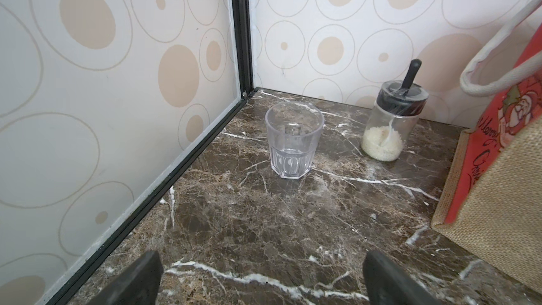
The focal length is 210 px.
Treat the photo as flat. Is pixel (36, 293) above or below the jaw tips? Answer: below
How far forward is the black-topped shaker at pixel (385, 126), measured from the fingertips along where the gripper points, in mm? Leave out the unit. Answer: 235
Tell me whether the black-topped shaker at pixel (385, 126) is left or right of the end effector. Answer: right
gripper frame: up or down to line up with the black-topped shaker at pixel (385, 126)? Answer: down
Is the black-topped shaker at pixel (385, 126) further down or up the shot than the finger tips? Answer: up
